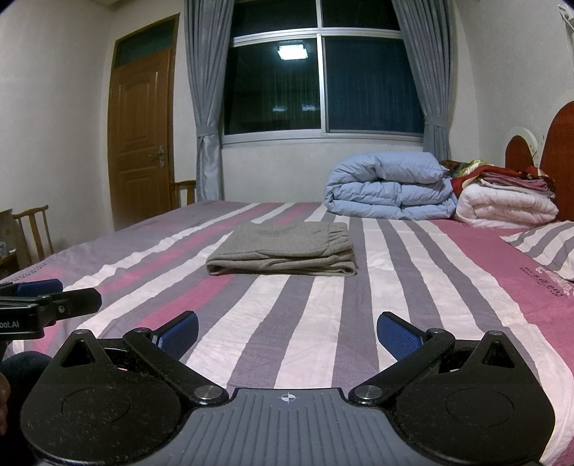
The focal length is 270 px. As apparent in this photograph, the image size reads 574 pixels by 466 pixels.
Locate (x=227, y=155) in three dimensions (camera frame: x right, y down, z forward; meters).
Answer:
(-0.464, -0.611, 2.029)

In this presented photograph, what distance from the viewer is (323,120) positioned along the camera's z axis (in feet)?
6.217

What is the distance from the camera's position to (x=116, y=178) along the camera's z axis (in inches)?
84.72

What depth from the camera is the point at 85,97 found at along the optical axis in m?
1.777

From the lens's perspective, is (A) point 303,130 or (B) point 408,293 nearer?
(B) point 408,293

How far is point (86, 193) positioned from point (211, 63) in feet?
5.140

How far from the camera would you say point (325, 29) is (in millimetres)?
1711

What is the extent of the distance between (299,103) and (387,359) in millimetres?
2004

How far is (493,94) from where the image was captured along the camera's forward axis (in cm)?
127.3

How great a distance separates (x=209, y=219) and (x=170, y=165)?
123.2cm

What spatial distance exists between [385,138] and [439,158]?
1.403 ft

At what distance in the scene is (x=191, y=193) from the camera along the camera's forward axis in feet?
6.825

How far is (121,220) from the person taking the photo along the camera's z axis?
2234 mm

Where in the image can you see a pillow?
[547, 248]

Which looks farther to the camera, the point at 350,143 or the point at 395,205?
the point at 350,143

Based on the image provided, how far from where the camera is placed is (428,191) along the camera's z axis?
97.7 centimetres

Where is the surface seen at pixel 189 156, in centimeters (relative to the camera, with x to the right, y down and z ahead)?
(-78.1, -61.7, 202.9)

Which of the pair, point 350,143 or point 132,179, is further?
point 132,179
